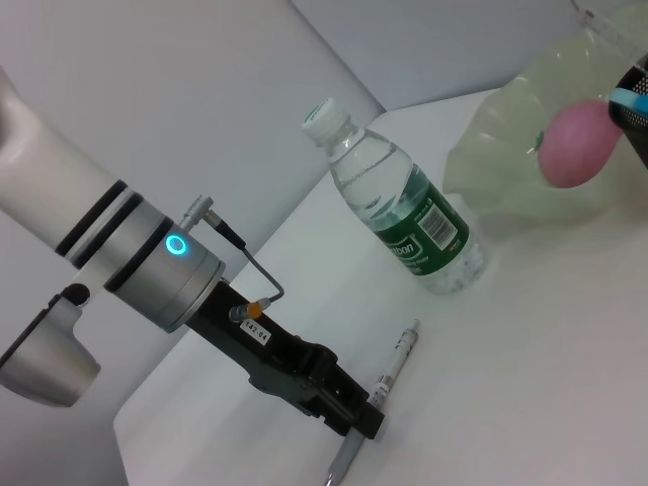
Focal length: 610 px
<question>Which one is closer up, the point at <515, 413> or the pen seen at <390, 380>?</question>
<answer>the point at <515, 413></answer>
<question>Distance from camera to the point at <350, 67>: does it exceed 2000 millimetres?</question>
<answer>no</answer>
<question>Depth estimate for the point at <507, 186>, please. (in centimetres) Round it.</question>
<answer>51 centimetres</answer>
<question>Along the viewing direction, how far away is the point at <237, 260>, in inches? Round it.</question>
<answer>36 inches</answer>
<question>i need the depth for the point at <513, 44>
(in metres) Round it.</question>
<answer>0.64 metres</answer>
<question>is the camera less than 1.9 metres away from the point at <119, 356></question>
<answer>yes</answer>
